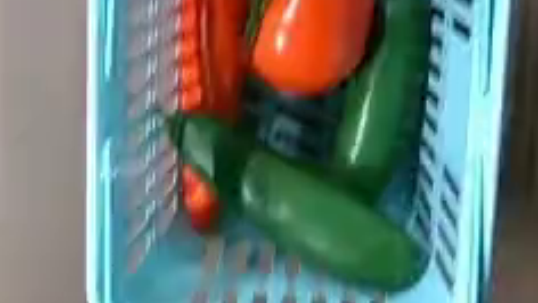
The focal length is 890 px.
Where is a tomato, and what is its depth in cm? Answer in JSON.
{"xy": [313, 26], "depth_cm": 49.0}
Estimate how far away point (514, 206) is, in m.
0.582
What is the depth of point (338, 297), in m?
0.502
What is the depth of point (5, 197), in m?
0.589
